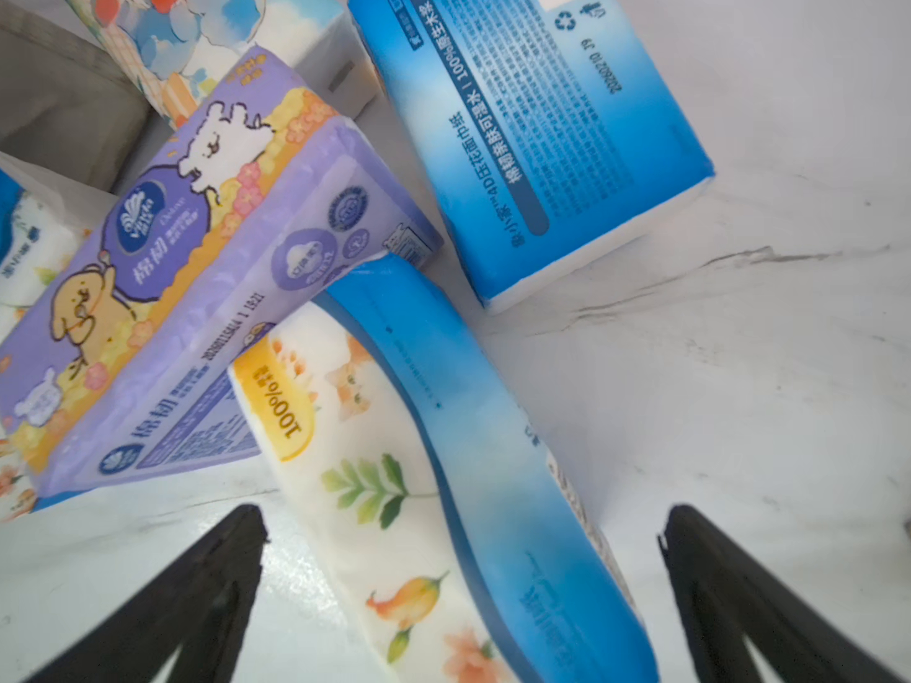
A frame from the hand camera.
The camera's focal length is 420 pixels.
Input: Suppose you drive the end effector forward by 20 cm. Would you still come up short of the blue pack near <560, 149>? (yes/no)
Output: No
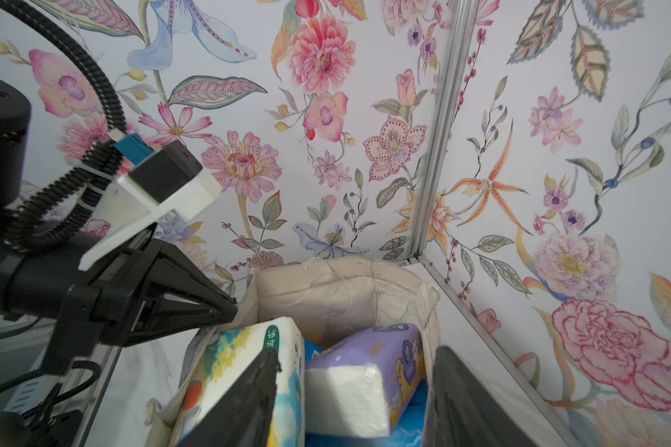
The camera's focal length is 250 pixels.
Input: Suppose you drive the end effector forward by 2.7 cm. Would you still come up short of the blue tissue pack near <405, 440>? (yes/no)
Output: Yes
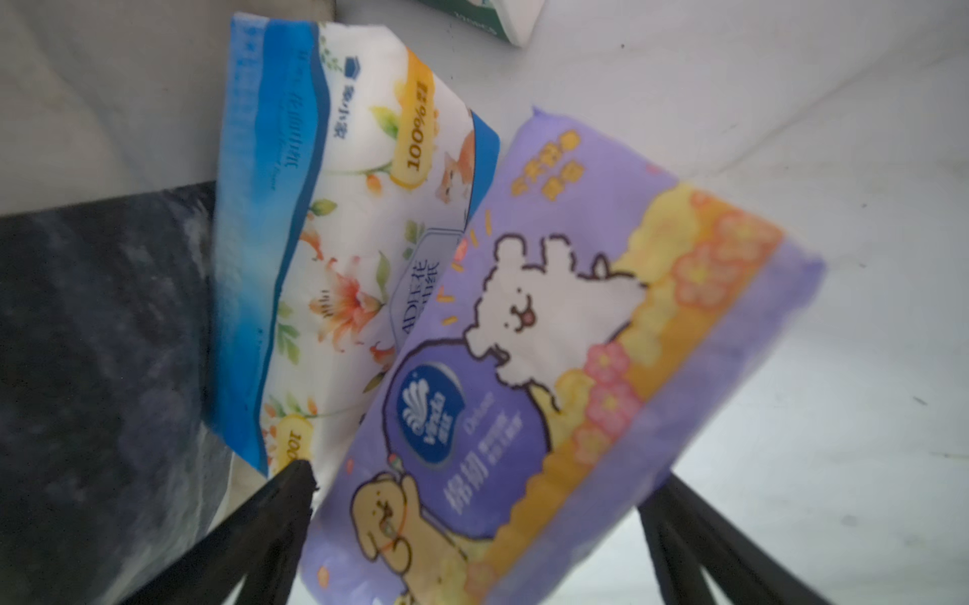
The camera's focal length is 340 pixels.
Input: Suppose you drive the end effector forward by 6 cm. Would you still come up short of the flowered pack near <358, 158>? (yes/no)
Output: No
